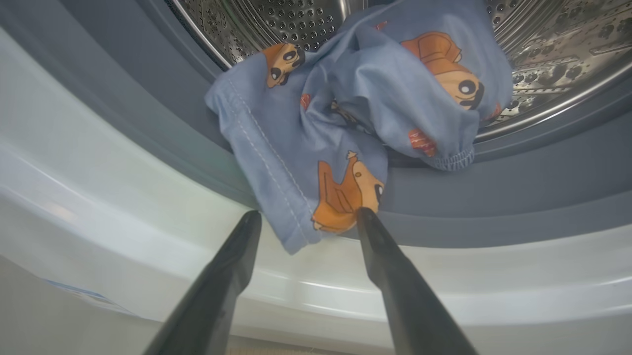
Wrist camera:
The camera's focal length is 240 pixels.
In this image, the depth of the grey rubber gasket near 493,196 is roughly 127 mm.
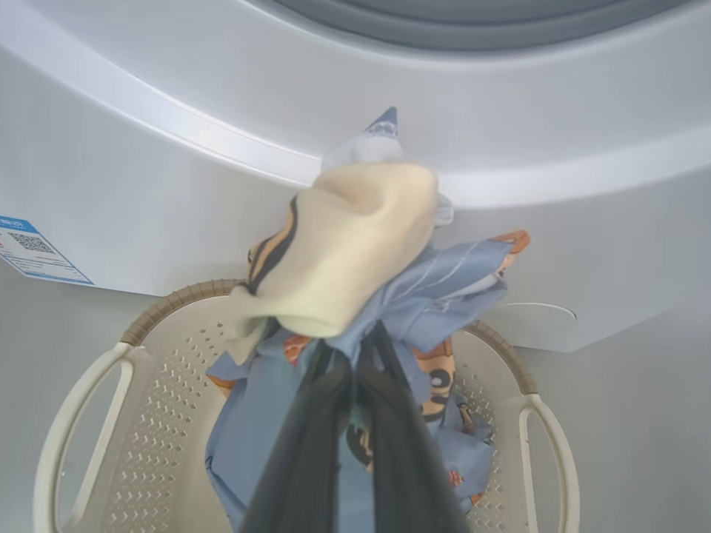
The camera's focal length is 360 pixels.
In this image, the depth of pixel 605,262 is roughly 225 mm.
